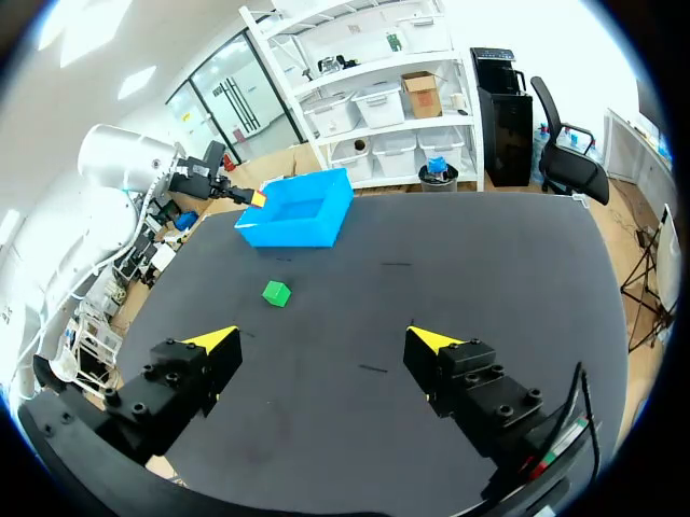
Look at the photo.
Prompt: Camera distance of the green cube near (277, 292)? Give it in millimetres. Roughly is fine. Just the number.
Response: 354

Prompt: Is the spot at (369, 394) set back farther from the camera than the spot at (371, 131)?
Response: No

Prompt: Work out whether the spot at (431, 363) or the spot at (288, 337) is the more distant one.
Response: spot at (288, 337)

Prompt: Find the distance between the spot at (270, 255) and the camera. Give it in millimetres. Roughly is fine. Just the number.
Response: 473

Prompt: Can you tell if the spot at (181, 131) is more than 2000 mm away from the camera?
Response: Yes

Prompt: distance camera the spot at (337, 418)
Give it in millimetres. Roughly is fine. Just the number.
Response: 216

